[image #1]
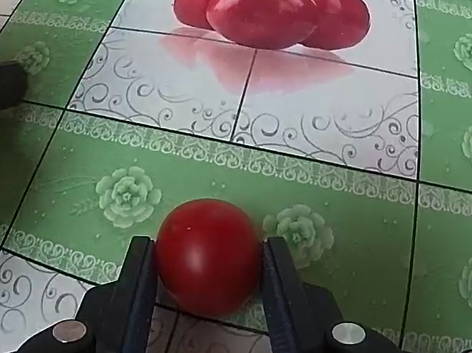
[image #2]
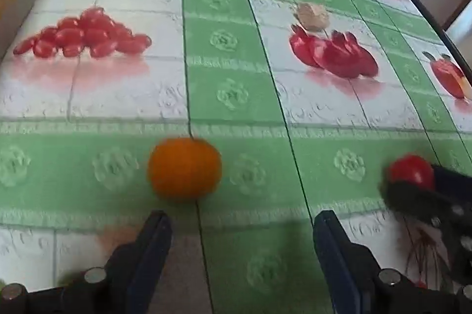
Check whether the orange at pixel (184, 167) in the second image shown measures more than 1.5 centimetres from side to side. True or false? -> true
